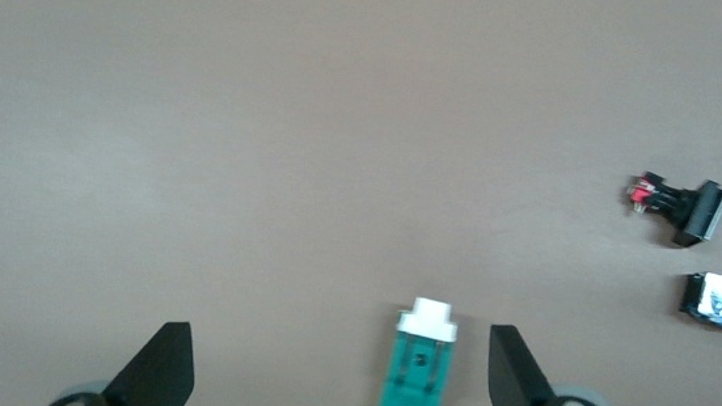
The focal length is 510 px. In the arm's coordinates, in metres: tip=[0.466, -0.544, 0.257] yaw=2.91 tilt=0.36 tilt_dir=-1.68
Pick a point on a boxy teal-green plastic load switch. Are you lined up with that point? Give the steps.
Boxy teal-green plastic load switch: pixel (422, 355)
Spot straight below the gripper: (377, 322)
Error right in the image ≈ 0.035 m
Error up in the image ≈ -0.023 m
Image right, in the arm's axes = (cos(yaw), sin(yaw)) = (cos(2.91), sin(2.91)) = (-0.973, 0.230)
Image up, in the arm's axes = (-sin(yaw), cos(yaw)) = (-0.230, -0.973)
Move = error right × image right + error up × image up = 0.035 × (-0.973, 0.230) + (-0.023) × (-0.230, -0.973) = (-0.029, 0.030) m
Target = tip + move = (0.466, -0.544) + (-0.029, 0.030) = (0.437, -0.514) m
Length of the move = √((-0.029)² + 0.030²) = 0.042 m
Lined up (within 0.02 m)? 0.042 ≥ 0.02, so no
